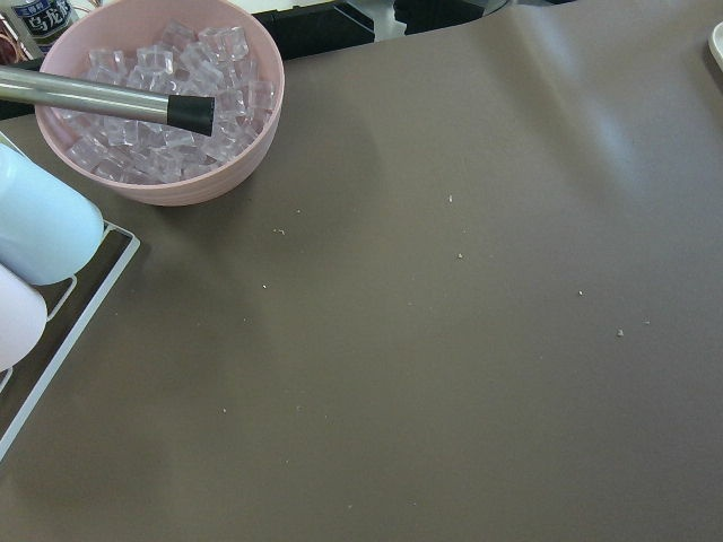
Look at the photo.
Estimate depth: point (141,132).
0.447 m

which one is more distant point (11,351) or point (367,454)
Point (367,454)

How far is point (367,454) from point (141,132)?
0.329 m

